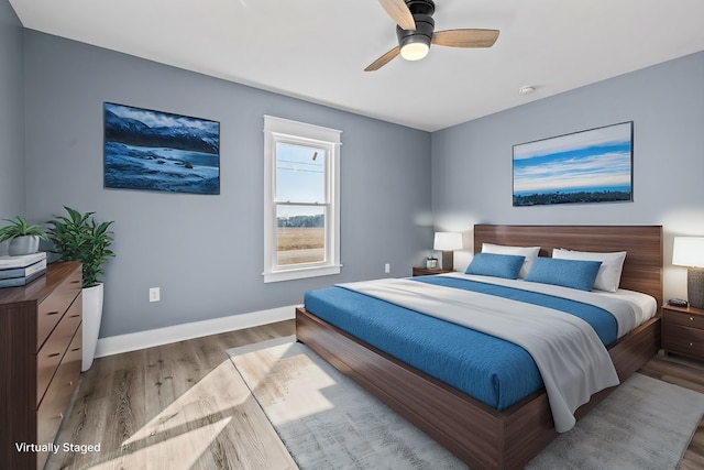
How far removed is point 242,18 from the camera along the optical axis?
236 centimetres

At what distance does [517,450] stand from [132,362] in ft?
9.27

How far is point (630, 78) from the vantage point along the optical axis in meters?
3.19

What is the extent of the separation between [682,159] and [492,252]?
1.86m

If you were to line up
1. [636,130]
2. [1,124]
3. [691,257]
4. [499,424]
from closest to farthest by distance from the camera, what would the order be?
1. [499,424]
2. [1,124]
3. [691,257]
4. [636,130]

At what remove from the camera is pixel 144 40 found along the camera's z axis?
104 inches

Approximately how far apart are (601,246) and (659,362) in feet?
3.76

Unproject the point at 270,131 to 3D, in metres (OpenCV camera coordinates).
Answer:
(-0.92, -1.15, 3.65)

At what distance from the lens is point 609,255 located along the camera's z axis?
311 cm

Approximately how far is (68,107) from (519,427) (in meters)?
3.77

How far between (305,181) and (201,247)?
4.73 ft

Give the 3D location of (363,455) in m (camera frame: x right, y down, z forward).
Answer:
(0.06, 1.11, 1.64)

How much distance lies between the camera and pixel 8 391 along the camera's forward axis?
4.22 feet

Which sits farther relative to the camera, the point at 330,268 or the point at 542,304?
the point at 330,268

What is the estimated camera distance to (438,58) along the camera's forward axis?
2.92 m

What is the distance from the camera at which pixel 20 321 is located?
1.30 meters

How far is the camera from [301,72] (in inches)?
125

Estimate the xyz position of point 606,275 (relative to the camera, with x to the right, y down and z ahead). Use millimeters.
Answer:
(2350, 376, 3014)

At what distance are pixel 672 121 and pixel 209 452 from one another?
4.42 meters

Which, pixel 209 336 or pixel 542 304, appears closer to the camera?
pixel 542 304

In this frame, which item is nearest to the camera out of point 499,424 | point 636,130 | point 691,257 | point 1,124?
point 499,424

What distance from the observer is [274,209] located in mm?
3748

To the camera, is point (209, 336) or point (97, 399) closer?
point (97, 399)
